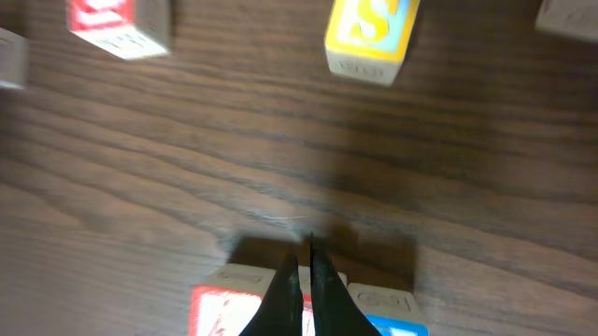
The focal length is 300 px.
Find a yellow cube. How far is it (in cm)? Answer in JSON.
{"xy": [370, 24], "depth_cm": 11.1}
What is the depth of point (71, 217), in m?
0.168
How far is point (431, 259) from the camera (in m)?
0.134
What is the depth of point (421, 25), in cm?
13.7
